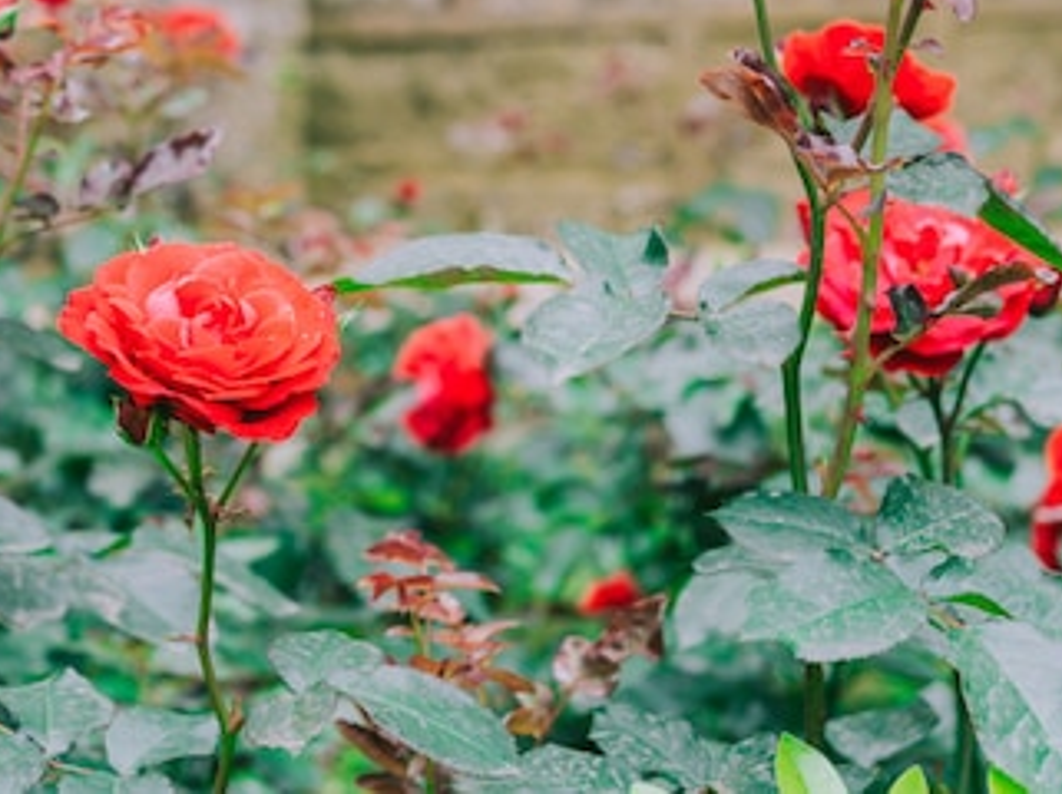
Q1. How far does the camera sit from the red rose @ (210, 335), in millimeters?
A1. 825

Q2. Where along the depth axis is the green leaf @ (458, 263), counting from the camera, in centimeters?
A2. 87.9

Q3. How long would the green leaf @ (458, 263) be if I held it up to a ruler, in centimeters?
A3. 6.7

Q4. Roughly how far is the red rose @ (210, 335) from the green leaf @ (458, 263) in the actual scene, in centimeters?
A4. 9.4

